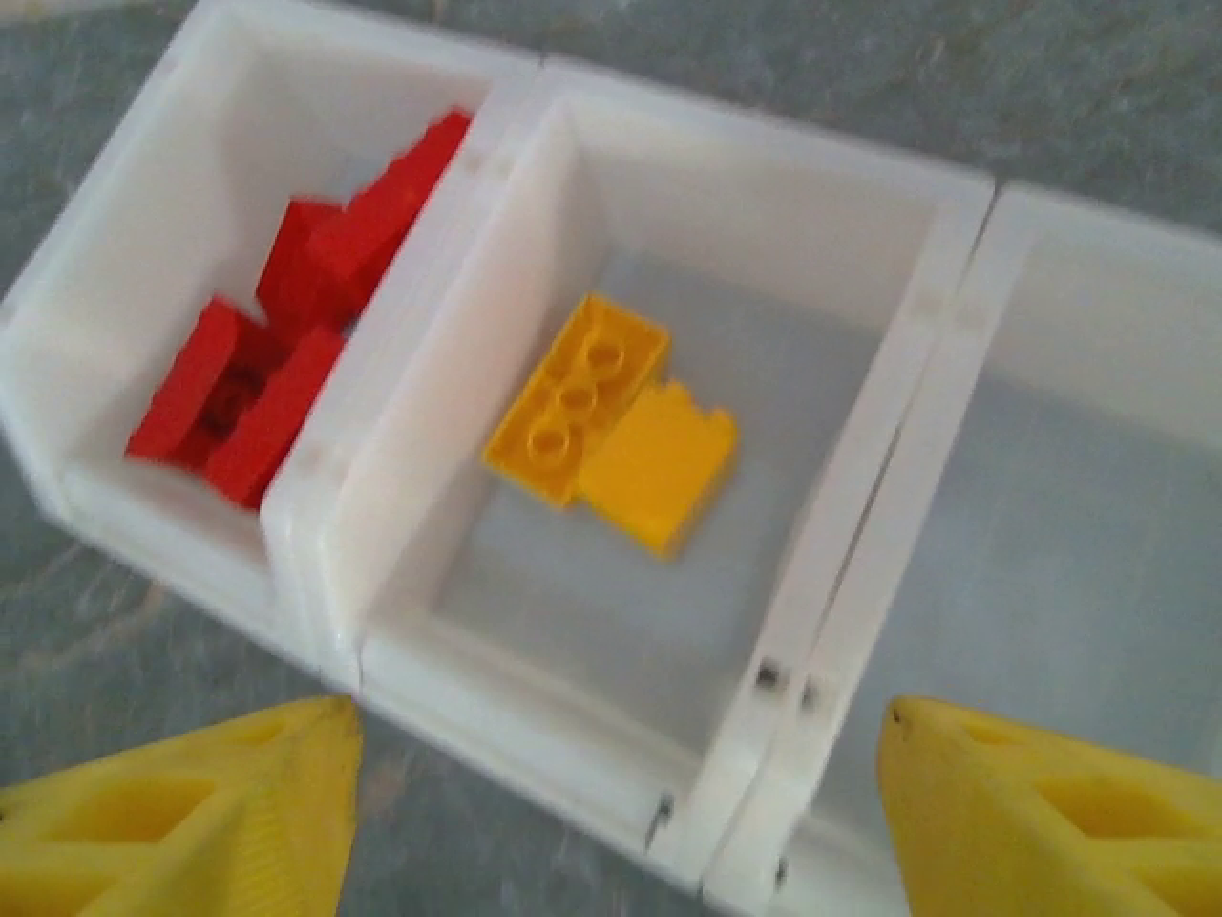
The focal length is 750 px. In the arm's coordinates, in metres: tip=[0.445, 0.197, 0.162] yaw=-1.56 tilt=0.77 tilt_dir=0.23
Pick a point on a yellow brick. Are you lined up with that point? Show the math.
Yellow brick: at (659, 467)
Spot straight below the gripper: (716, 699)
Offset right in the image ≈ -0.010 m
Offset up in the image ≈ 0.063 m
Image right, in the arm's axes = (cos(yaw), sin(yaw)) = (cos(-1.56), sin(-1.56)) = (0.011, -1.000)
Image up, in the arm's axes = (-sin(yaw), cos(yaw)) = (1.000, 0.011)
Move = offset right × image right + offset up × image up = -0.010 × (0.011, -1.000) + 0.063 × (1.000, 0.011) = (0.063, 0.011) m
Target = tip + move = (0.445, 0.197) + (0.063, 0.011) = (0.508, 0.208) m
Length of the move = √(0.063² + 0.011²) = 0.064 m
Lined up (within 0.02 m)? 0.064 ≥ 0.02, so no
